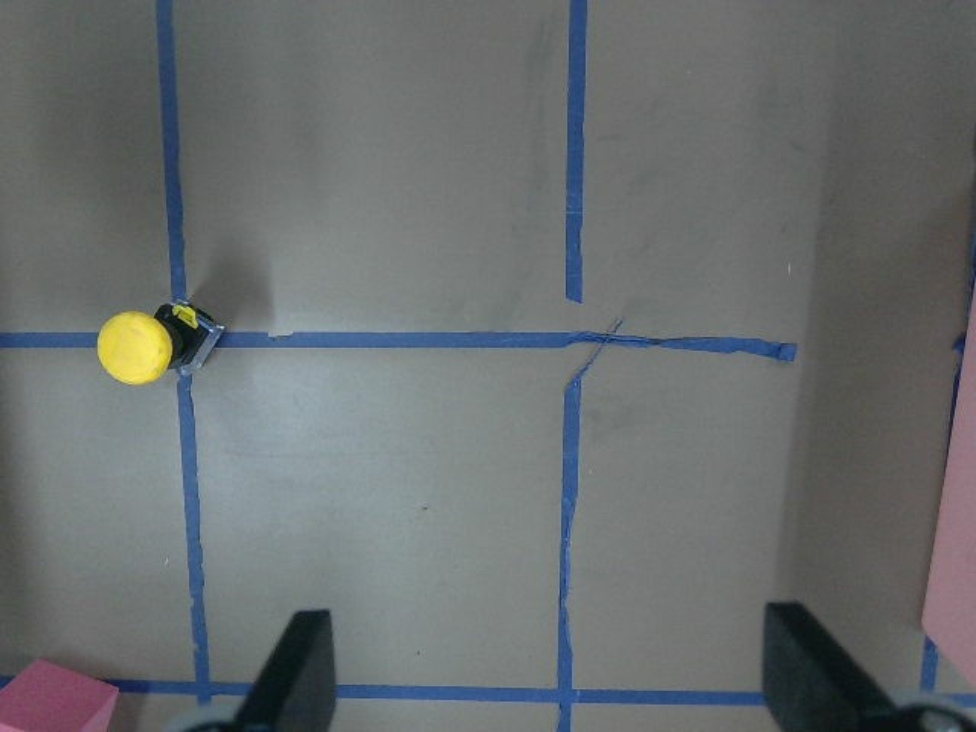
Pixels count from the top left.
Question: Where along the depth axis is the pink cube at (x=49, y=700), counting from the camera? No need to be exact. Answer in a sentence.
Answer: Looking through the camera, the pink cube at (x=49, y=700) is about 442 millimetres away.

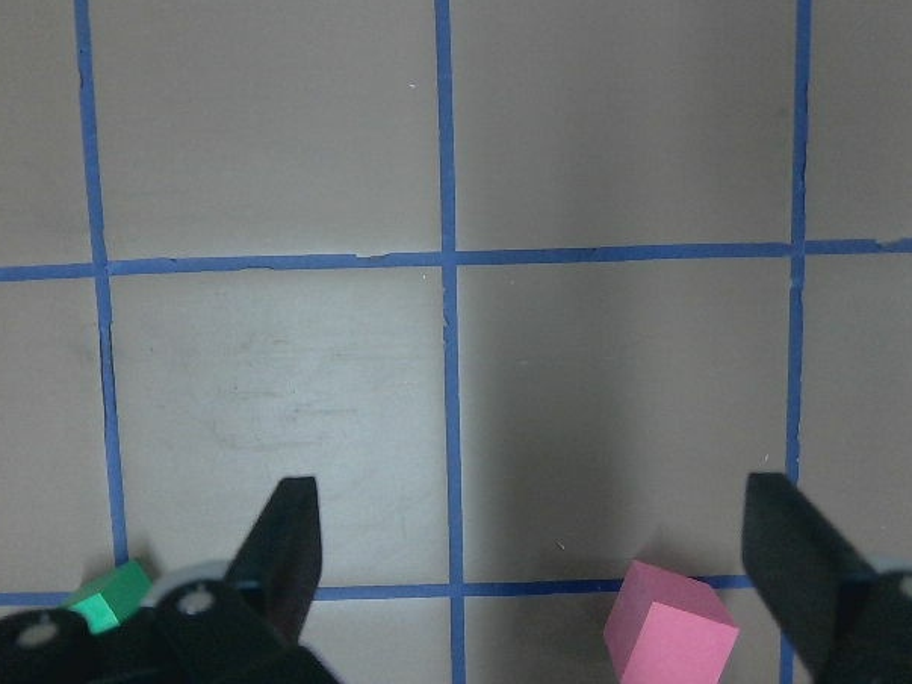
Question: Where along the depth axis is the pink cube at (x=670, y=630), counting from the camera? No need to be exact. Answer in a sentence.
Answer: Looking through the camera, the pink cube at (x=670, y=630) is about 444 millimetres away.

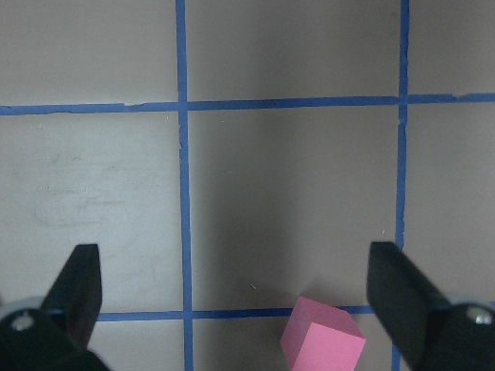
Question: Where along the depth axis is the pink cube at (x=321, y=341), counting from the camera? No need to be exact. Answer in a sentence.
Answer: Looking through the camera, the pink cube at (x=321, y=341) is about 443 millimetres away.

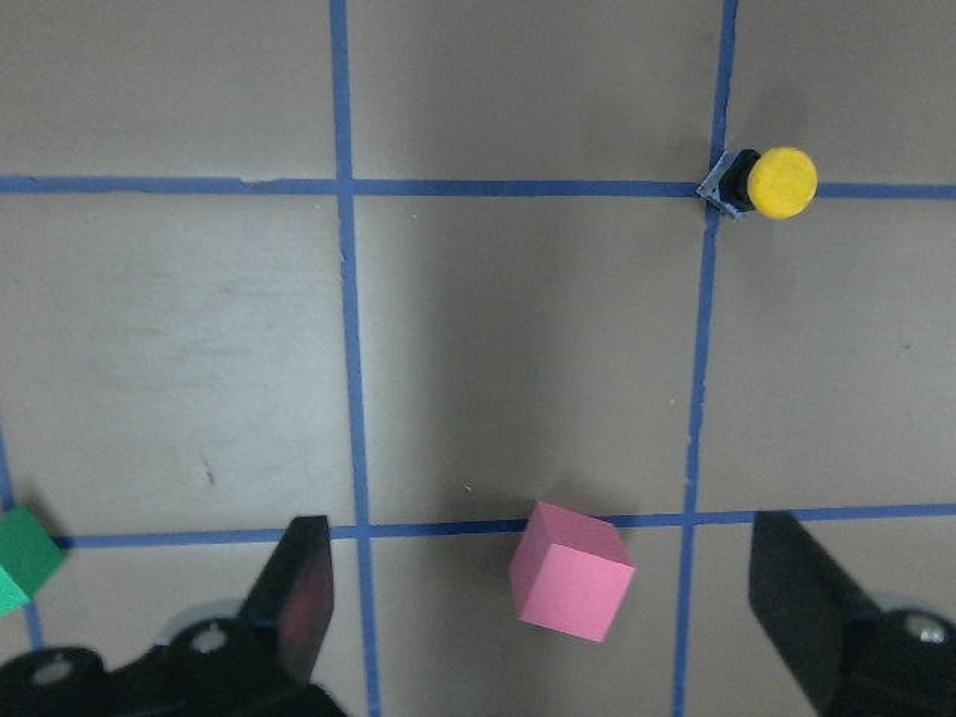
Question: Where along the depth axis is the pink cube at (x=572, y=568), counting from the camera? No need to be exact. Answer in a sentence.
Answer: Looking through the camera, the pink cube at (x=572, y=568) is about 449 millimetres away.

